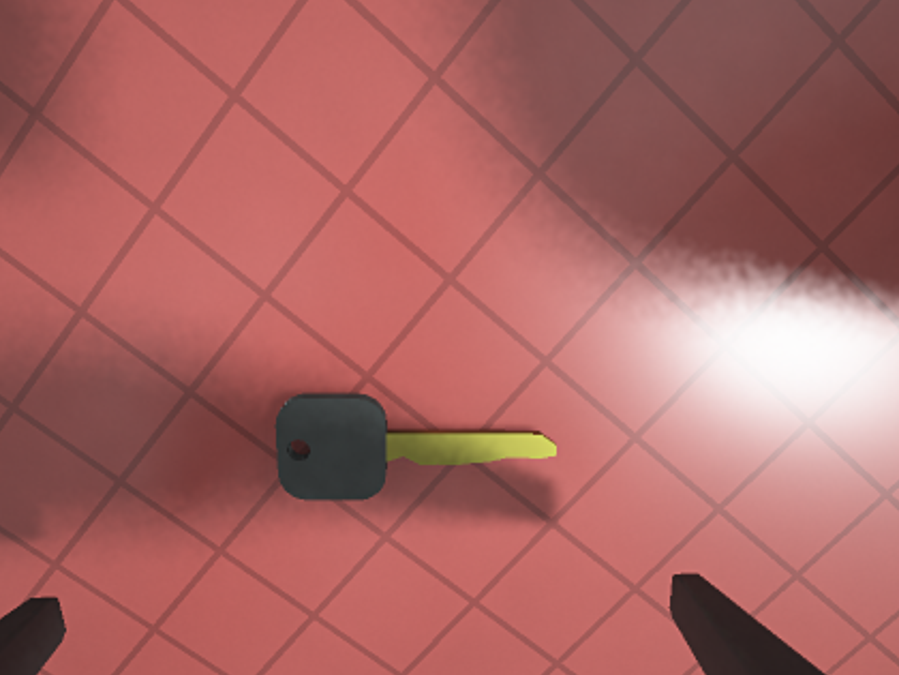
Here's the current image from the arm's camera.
What direction, left or right, puts the gripper in line with point [183, 590]?
left

How much further along its pointing direction must the tool tip go to reach the level of the key?
about 18 millimeters

quick check: point [501, 181] left or right of the tool tip
right

How far forward is point [183, 590], measured from the fingertips along where the gripper points?
about 20 millimeters

Should the gripper go up or down in the onboard camera view so it's aimed squarely at the key?
up

What is the up/down distance the TCP must travel in the tool frame to align with point [501, 181]?
up by 62 millimeters

